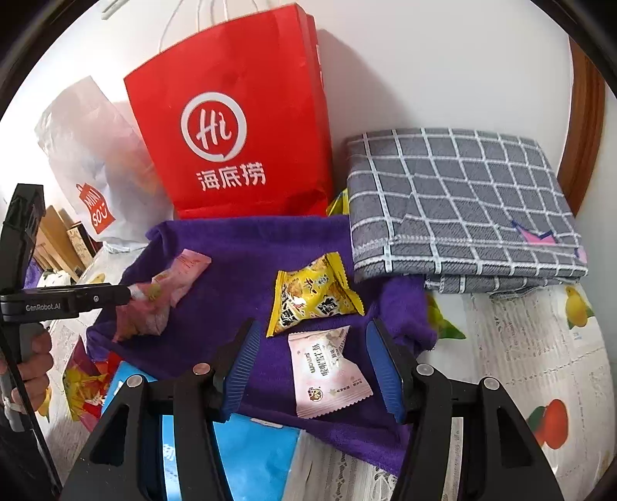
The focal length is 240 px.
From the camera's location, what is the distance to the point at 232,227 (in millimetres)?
287

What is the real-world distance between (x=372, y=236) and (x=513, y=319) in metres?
0.174

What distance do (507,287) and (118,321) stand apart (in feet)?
1.338

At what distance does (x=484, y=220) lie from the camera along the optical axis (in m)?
0.201

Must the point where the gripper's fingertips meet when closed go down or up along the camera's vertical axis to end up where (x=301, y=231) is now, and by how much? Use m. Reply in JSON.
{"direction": "up", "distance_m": 0.071}

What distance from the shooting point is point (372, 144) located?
11.21 inches

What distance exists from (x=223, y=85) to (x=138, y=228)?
0.856ft

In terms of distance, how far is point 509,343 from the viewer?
15.6 centimetres

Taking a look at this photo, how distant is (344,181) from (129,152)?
32.6cm

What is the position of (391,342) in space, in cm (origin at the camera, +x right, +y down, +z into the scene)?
(3.2, 3.3, 9.1)

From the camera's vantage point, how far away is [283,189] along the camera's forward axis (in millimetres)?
259

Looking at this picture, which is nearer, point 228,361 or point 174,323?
point 228,361

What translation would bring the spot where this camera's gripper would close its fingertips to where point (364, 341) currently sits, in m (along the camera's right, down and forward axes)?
(0.040, 0.027, 0.050)

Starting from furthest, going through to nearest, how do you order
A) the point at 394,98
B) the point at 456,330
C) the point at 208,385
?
the point at 394,98
the point at 456,330
the point at 208,385

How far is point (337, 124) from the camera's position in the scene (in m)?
0.300

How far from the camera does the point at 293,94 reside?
7.13 inches

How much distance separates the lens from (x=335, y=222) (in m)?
0.254

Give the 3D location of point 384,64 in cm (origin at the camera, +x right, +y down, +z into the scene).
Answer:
(9.4, -26.1, 22.2)

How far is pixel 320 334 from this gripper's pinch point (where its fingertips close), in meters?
0.047

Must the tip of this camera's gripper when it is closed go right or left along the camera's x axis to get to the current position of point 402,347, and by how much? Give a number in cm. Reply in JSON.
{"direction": "right", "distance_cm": 3.5}

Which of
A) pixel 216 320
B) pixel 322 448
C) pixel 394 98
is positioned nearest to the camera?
pixel 322 448

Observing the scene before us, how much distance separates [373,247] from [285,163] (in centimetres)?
12.8

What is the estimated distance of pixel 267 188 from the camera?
0.259m

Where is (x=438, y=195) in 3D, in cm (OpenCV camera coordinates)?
(13.7, -7.3, 22.7)

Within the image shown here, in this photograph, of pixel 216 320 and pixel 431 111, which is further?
pixel 431 111

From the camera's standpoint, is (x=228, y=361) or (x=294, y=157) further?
(x=294, y=157)

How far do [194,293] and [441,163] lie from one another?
343 mm
